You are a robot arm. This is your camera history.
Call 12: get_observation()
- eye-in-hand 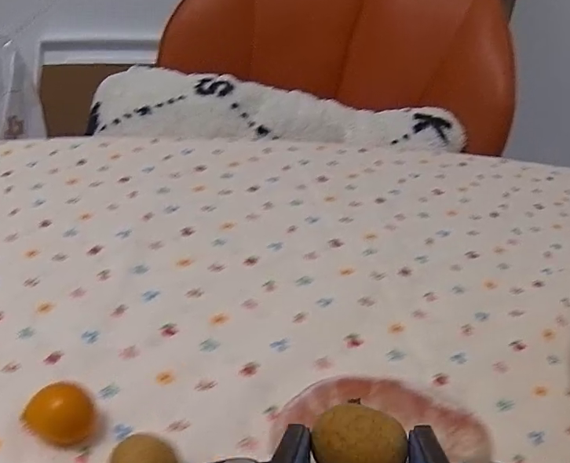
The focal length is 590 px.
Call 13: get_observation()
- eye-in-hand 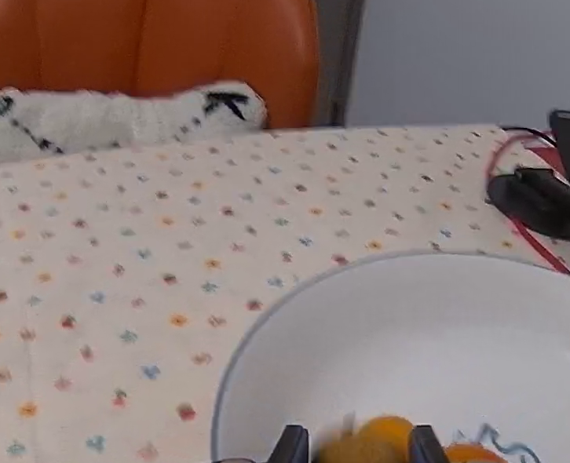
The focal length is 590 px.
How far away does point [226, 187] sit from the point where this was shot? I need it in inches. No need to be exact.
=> Approximately 14 inches
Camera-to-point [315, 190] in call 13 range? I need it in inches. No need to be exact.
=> Approximately 15 inches
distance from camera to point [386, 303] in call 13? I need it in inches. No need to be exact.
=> Approximately 9 inches
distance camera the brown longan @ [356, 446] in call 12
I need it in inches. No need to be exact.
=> Approximately 5 inches
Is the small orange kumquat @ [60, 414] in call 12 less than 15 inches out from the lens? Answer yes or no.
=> Yes
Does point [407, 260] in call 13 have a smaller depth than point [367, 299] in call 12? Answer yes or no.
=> Yes
